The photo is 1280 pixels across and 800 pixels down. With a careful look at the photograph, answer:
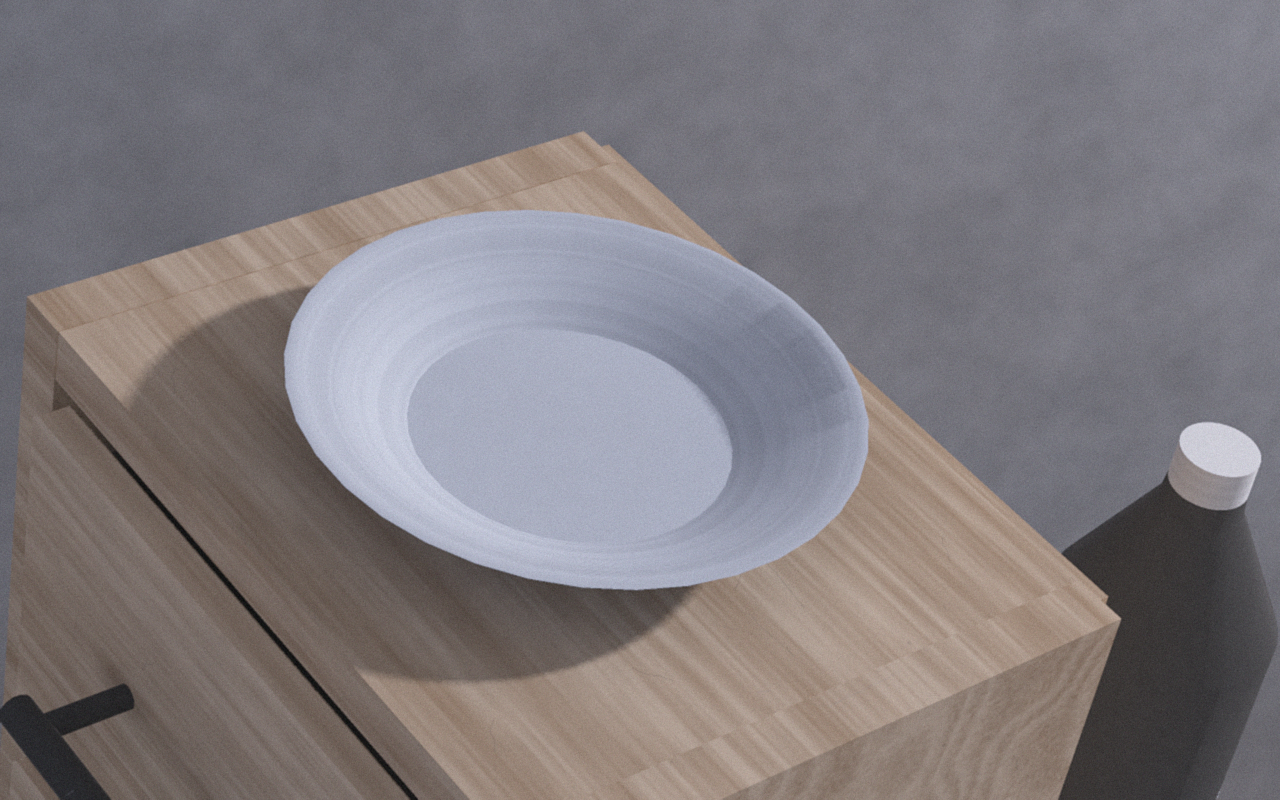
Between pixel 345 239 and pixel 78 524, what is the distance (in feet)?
0.402

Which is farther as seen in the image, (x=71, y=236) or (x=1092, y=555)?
(x=71, y=236)

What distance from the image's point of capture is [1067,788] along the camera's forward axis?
1.235 m

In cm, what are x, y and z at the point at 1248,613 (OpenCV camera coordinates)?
(22.3, 7.8, 119.7)

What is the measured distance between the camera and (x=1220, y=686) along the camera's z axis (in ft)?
3.922

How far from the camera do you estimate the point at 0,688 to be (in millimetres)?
1551

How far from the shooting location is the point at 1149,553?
1.188 metres

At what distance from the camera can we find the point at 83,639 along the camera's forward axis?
3.085 ft

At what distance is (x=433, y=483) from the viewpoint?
89.1 centimetres

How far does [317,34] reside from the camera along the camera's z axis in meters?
1.362

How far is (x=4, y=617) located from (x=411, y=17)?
1.188 ft

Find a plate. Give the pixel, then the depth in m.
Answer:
[576, 399], 0.931 m

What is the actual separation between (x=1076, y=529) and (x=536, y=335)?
0.810 m

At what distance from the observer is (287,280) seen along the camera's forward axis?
958 mm

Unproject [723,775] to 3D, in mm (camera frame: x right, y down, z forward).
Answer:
(21, 95, 830)

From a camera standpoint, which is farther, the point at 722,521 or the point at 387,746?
the point at 722,521

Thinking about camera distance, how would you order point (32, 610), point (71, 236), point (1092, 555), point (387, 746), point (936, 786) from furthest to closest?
1. point (71, 236)
2. point (1092, 555)
3. point (32, 610)
4. point (936, 786)
5. point (387, 746)

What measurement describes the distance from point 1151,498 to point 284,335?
0.390 meters
